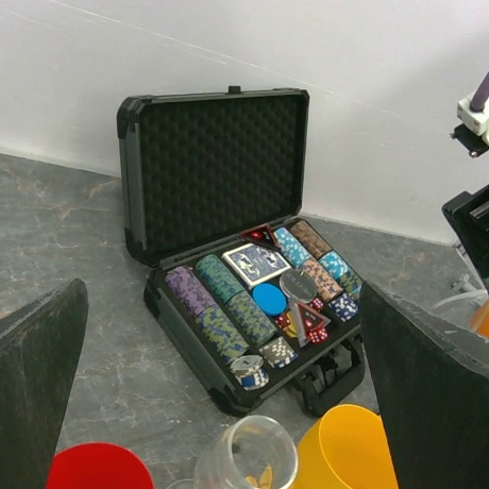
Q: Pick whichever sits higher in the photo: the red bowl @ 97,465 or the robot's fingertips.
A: The robot's fingertips are higher in the photo.
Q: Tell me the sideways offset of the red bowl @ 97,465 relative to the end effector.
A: About 94 millimetres to the left, I think.
